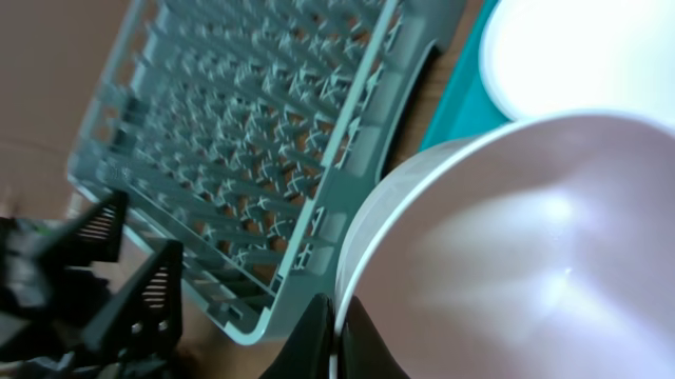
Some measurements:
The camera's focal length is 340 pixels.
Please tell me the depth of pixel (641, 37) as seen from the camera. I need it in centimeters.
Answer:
Approx. 25 centimeters
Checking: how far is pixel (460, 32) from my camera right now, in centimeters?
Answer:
Approx. 34 centimeters
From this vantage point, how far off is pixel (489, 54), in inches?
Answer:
Approx. 12 inches
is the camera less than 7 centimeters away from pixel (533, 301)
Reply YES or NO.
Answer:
NO
